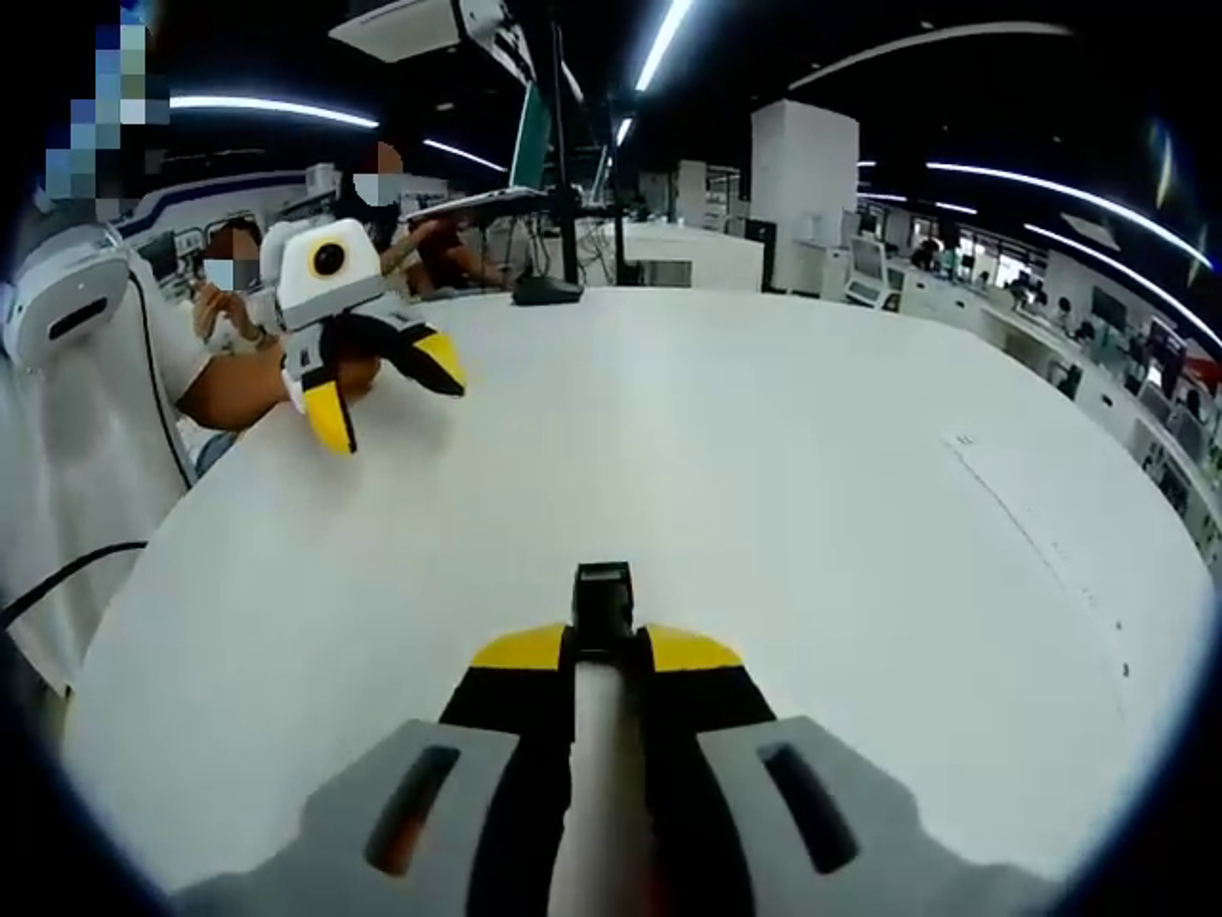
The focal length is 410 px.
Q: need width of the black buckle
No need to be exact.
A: About 0.02 m.
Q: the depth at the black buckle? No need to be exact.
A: About 0.14 m.
